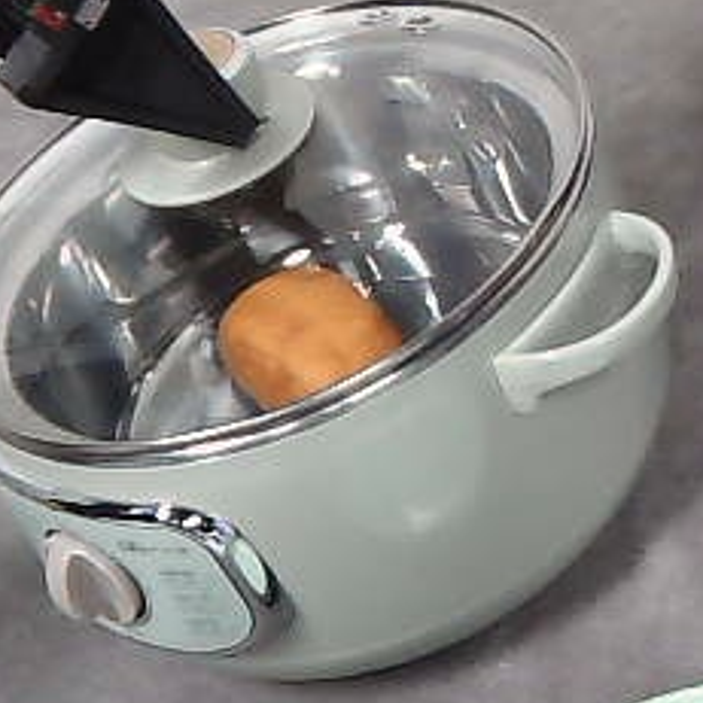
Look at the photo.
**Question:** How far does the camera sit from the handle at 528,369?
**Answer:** 40.9cm

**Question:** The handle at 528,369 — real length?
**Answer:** 7.1cm

